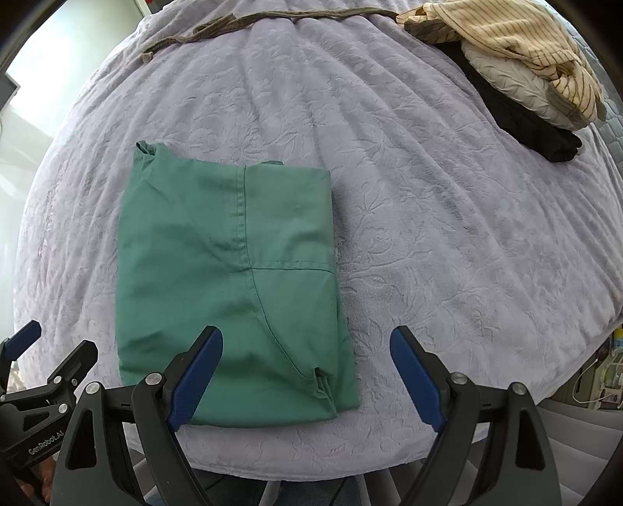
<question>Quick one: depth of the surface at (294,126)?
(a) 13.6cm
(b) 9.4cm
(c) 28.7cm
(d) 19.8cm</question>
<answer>(c) 28.7cm</answer>
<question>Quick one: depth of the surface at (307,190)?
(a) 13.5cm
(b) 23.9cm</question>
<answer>(b) 23.9cm</answer>
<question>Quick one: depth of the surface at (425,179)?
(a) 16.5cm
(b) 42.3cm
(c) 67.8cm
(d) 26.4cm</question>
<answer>(d) 26.4cm</answer>
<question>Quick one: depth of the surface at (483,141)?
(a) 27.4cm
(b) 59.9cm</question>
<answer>(a) 27.4cm</answer>
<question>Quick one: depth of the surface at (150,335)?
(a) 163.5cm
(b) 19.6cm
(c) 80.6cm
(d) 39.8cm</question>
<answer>(b) 19.6cm</answer>
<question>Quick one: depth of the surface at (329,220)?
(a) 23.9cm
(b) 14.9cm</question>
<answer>(a) 23.9cm</answer>
